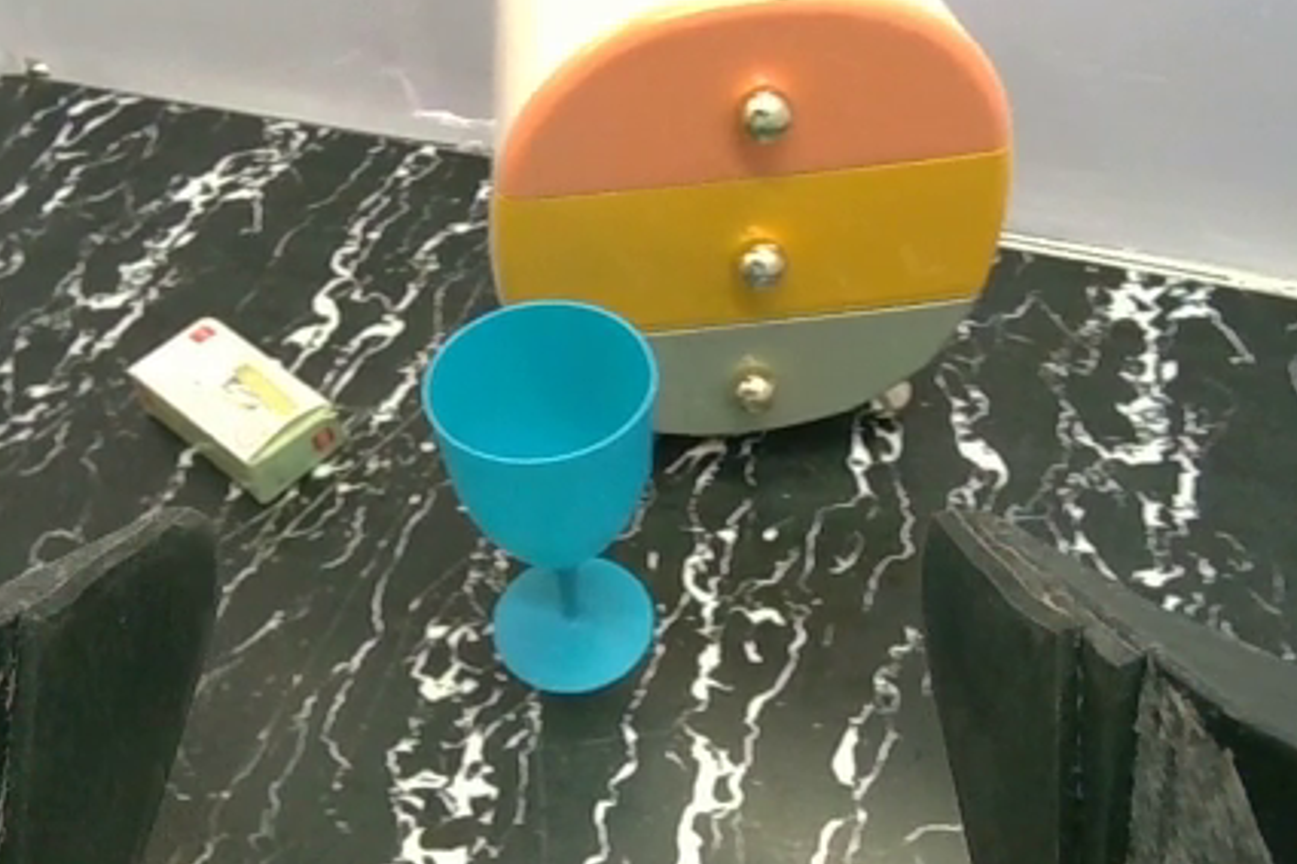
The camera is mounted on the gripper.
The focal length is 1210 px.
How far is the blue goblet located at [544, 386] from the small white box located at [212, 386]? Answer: ~23.6 centimetres
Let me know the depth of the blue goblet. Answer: ~48.5 centimetres
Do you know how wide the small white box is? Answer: ~5.8 centimetres
